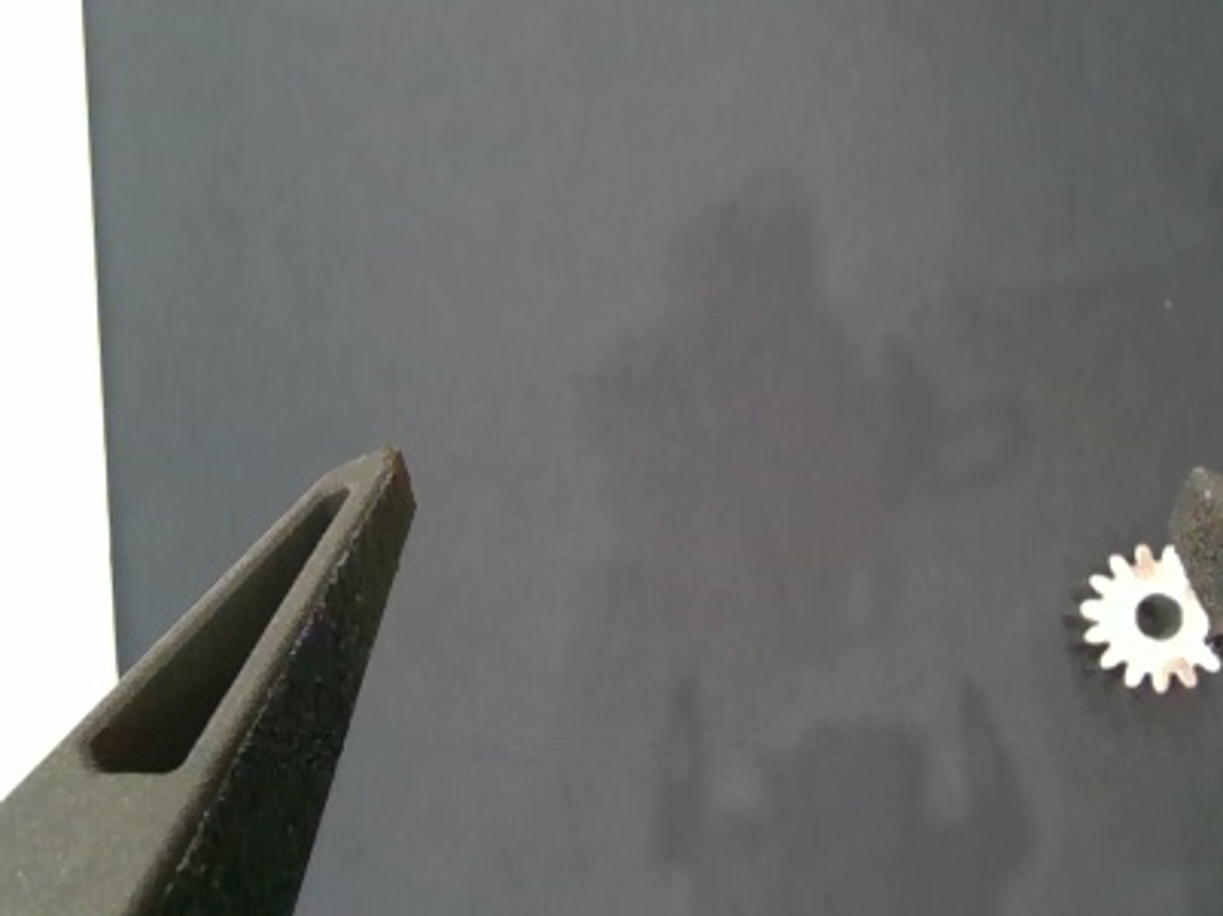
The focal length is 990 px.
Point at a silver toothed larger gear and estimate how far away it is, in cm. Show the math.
Pixel: (1148, 616)
Endpoints: (1113, 559), (1170, 680)
Apparent size = √((1170 − 1113)² + (680 − 559)²) = 134 px
Actual size ≈ 4.6 cm
Depth = focal length × actual size / apparent size = 990 × 4.6 / 134 = 34.0 cm
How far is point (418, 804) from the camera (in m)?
0.39
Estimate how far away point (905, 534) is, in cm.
38.5
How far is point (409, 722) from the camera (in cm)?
39.9
